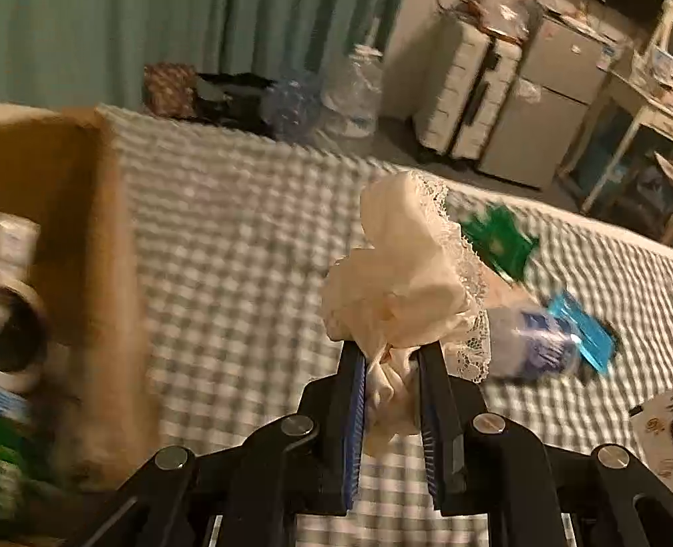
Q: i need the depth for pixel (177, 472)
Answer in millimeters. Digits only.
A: 70
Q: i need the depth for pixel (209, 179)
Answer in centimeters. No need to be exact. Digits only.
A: 43
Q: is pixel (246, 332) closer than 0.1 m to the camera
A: no
